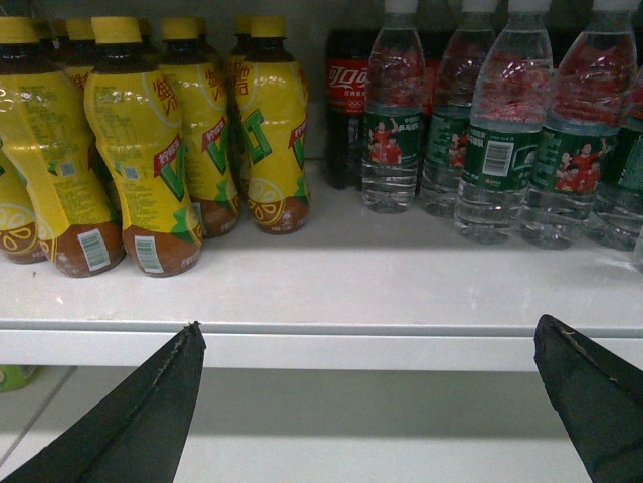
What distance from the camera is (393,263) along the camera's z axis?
0.387 metres

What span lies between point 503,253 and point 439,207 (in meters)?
0.095

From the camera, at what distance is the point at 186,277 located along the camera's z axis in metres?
0.364

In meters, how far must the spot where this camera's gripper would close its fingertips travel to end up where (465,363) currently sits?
0.242

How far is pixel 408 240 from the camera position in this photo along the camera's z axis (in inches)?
16.68

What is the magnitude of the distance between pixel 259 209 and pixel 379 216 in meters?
0.143

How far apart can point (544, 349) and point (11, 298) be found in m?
0.401

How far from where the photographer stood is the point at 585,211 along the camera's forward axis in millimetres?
381

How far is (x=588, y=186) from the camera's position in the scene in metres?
0.364

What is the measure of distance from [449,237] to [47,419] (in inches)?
21.76

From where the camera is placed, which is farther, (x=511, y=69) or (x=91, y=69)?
(x=511, y=69)

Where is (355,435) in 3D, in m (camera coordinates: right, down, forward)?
(0.033, 0.235, 0.507)

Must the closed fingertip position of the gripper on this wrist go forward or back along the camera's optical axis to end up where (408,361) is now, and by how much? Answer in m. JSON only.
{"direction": "forward", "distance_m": 0.211}

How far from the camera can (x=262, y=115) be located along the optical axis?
0.359 meters

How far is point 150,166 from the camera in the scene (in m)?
0.309

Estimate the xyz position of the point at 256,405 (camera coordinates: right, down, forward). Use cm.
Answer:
(-9.9, 21.1, 54.6)

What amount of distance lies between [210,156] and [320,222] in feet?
0.466

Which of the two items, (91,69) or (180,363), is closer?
(180,363)

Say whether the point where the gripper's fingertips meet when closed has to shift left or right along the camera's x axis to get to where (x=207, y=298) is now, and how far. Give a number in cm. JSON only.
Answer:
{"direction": "left", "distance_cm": 11.1}

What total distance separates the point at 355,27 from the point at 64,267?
436mm

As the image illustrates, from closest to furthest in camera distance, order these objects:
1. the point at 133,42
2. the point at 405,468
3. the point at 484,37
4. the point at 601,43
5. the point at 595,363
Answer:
1. the point at 595,363
2. the point at 133,42
3. the point at 601,43
4. the point at 484,37
5. the point at 405,468

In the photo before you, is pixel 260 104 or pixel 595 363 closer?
pixel 595 363

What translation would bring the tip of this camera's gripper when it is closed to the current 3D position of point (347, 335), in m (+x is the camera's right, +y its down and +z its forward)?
(0.005, 0.044, 0.214)

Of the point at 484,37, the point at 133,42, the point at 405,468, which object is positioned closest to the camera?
the point at 133,42

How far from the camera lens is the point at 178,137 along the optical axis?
32.3 cm

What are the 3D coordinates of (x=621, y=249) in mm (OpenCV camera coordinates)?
(295, -1, 401)

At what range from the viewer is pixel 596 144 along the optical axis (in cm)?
34.4
